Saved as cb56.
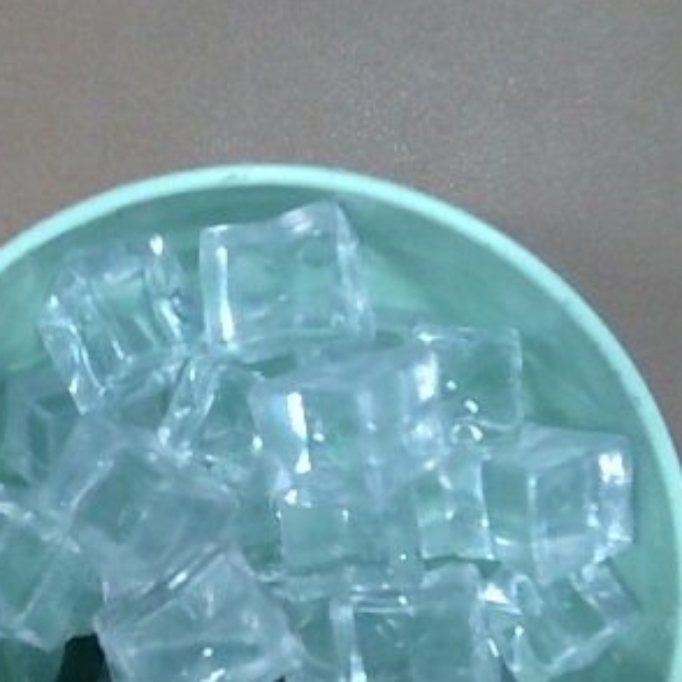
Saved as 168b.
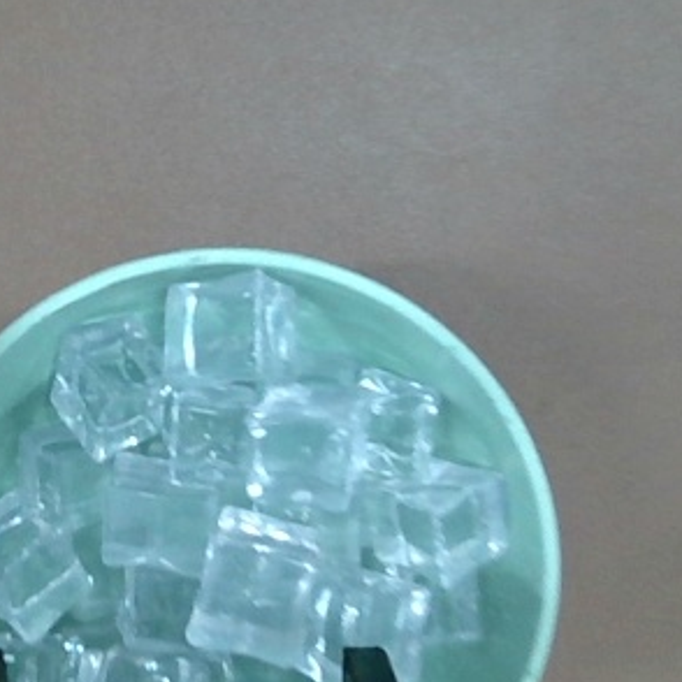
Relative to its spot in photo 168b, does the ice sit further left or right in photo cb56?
right

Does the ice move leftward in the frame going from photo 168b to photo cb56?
no

